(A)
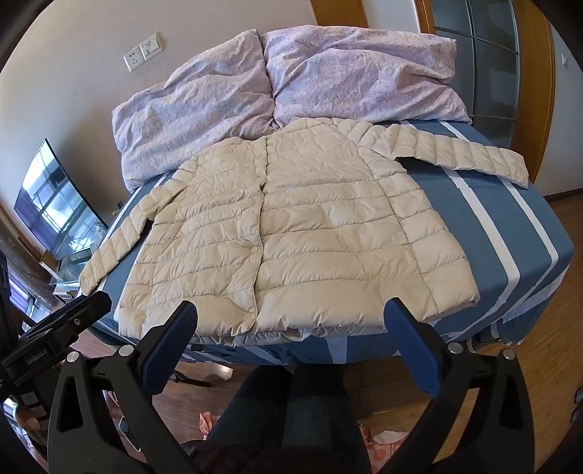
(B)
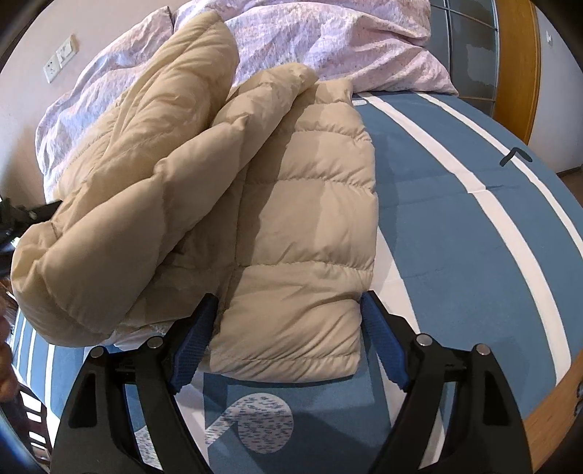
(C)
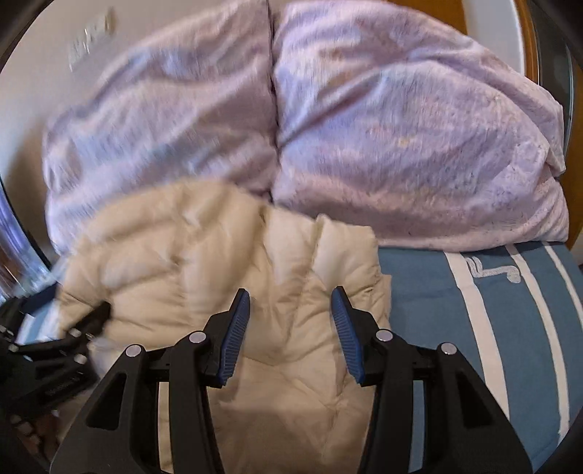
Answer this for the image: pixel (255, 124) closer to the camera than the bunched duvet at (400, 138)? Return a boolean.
false
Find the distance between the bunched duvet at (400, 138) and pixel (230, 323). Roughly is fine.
Close to 22 centimetres.
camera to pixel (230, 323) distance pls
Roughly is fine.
Maybe 8 centimetres.
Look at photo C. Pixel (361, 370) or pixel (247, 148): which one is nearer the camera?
Pixel (361, 370) is closest.
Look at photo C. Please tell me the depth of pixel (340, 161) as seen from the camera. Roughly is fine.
24 centimetres.
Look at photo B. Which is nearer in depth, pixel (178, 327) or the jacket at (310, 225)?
Pixel (178, 327), by the look of it.
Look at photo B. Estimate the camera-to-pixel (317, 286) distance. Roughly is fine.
Pixel (317, 286) sits about 10 centimetres away.
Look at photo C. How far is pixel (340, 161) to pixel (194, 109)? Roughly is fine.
Close to 19 centimetres.
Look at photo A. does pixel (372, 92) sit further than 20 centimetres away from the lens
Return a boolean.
true
